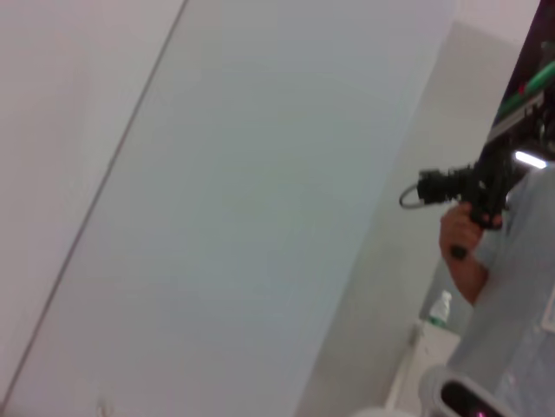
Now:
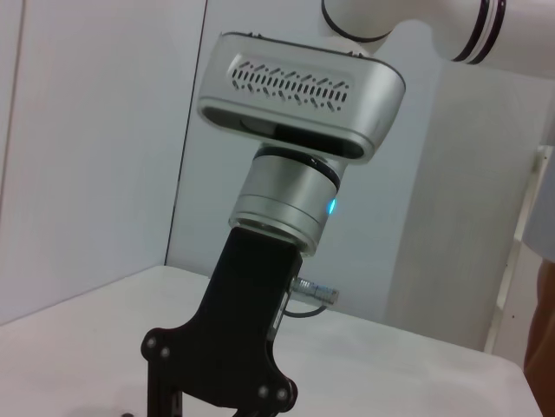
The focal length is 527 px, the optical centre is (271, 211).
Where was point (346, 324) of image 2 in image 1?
out of view
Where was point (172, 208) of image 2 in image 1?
[23, 342]
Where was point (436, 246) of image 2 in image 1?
[307, 403]
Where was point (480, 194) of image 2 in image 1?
[358, 355]
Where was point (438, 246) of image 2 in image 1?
[309, 404]
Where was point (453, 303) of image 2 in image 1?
out of view
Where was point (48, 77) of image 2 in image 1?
out of view
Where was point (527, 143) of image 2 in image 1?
[407, 314]
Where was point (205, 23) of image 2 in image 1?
[123, 144]
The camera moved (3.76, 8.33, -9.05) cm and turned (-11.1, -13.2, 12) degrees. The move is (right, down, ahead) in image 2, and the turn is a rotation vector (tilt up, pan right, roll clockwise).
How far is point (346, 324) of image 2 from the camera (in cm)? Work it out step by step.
Same point in image 1: out of view, so can't triangulate
Depth: about 79.8 cm
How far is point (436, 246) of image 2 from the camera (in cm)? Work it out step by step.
Same point in image 1: (307, 403)
Lens distortion: small
With the camera's turn undone = (307, 403) rotated by (11.1, 13.2, -12) degrees = (457, 276)
Disparity in y = 276 - 246 = 30 px
Pixels from centre = 276 - 211 = 65 px
Depth = (focal length * move down - pixels from centre * move ahead) / disparity = (527 * 8.33 - 65 * (-9.05)) / 30 = (4389.91 - (-588.25)) / 30 = 4978.16 / 30 = 165.9 cm
